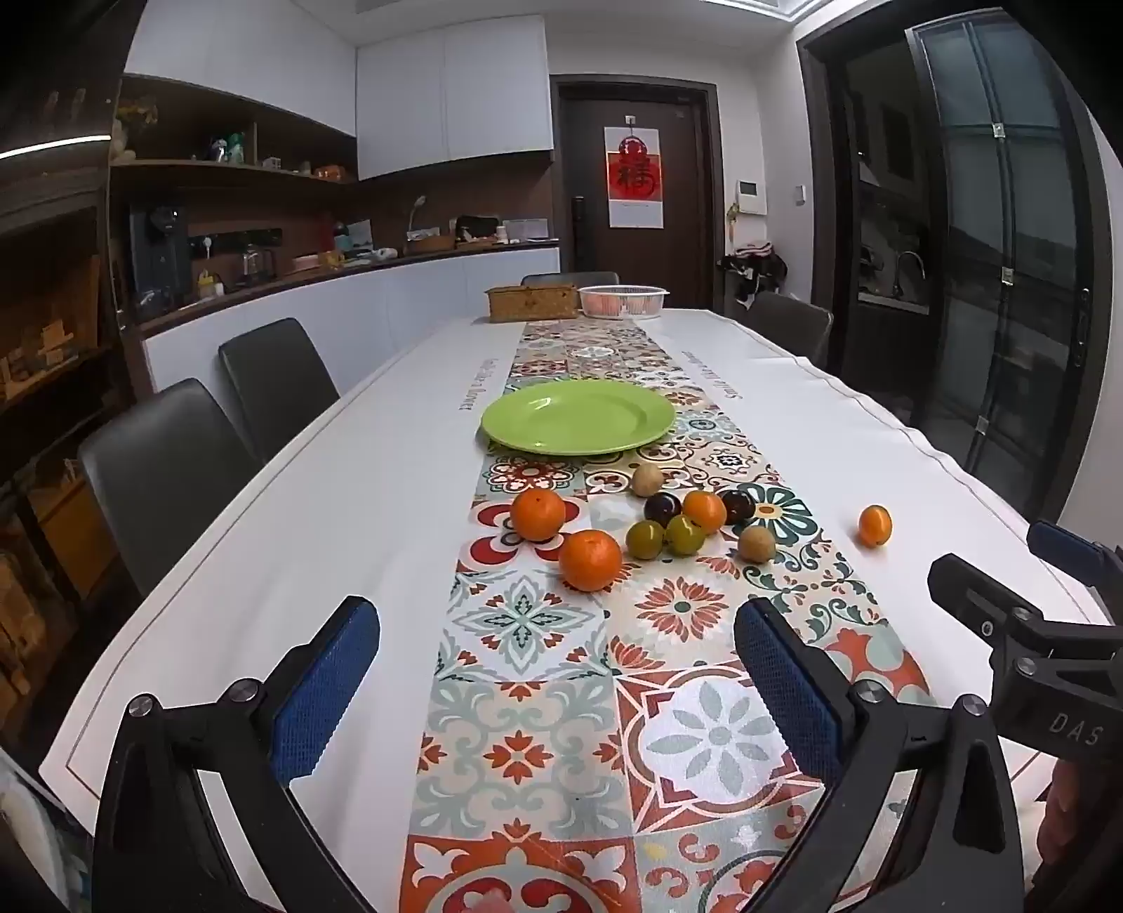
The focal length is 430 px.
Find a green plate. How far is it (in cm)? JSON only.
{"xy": [559, 416], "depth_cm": 52.0}
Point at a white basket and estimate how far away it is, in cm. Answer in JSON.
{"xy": [614, 303], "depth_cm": 113.9}
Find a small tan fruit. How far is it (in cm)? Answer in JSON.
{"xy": [758, 543], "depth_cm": 27.4}
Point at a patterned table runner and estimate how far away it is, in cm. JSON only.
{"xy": [606, 759], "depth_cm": 17.2}
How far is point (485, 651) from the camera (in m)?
0.234
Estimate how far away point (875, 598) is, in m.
0.234
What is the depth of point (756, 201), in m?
1.974
